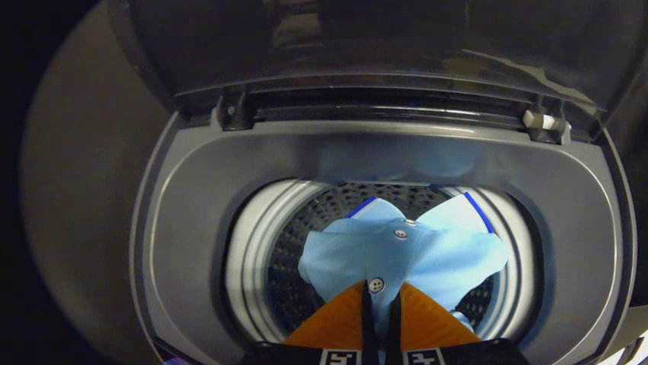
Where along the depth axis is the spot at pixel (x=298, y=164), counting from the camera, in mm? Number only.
206
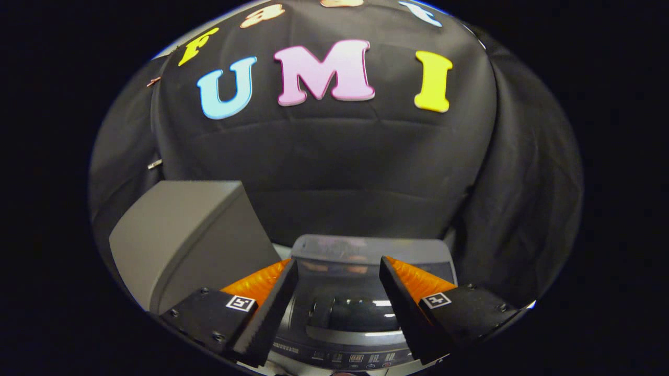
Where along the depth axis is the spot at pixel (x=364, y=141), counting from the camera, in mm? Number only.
573
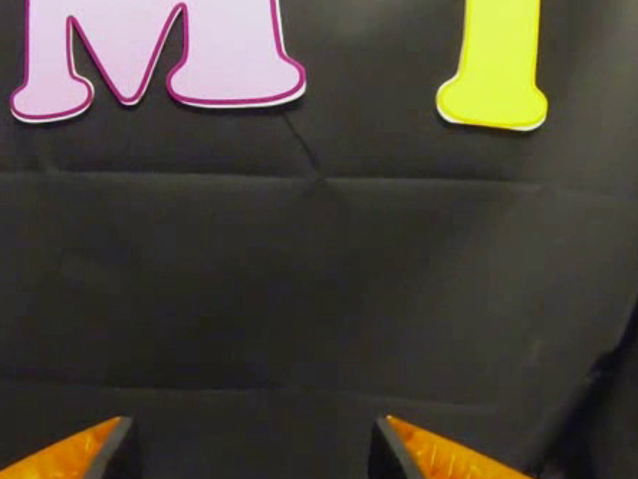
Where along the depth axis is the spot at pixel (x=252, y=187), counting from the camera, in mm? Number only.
495
